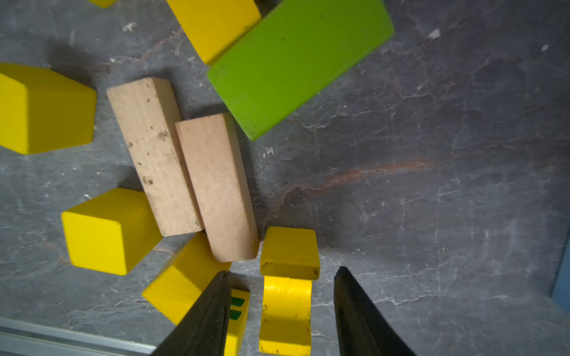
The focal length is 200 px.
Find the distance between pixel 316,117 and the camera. Approx. 103 millimeters.
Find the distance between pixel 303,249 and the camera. Approx. 103 millimeters.
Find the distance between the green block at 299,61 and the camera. Approx. 72 millimeters.
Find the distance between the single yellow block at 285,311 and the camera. Approx. 117 millimeters.
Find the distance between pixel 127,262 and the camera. Approx. 100 millimeters.
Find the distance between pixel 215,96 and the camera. Approx. 104 millimeters.
